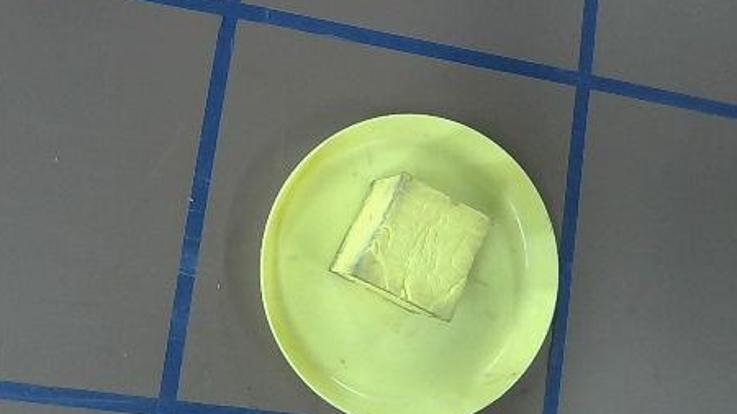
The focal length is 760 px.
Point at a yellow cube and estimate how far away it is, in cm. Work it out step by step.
Pixel: (413, 247)
Edge pixels: (357, 217), (471, 267)
Size in pixels = √((471 − 357)² + (267 − 217)²) = 124 px
Actual size ≈ 7.1 cm
Distance = focal length × actual size ÷ size in pixels = 760 × 7.1 ÷ 124 = 43.5 cm
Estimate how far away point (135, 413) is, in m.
0.426
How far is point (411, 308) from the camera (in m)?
0.420
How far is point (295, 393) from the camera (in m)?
0.445
